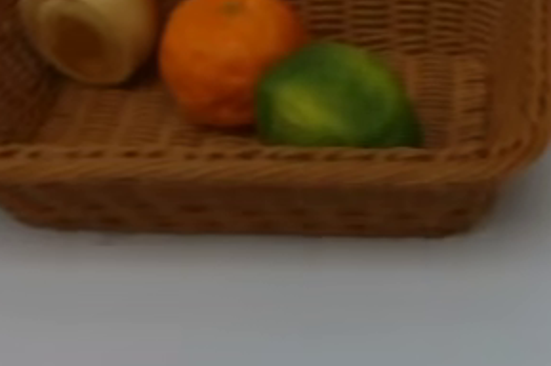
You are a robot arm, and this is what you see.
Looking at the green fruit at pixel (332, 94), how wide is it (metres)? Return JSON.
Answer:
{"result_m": 0.067}
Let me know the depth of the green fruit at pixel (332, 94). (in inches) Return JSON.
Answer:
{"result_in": 20.1}
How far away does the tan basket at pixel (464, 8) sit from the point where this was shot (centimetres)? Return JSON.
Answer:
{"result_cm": 61.9}
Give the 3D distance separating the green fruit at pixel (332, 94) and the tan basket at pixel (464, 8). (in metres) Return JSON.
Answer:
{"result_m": 0.143}
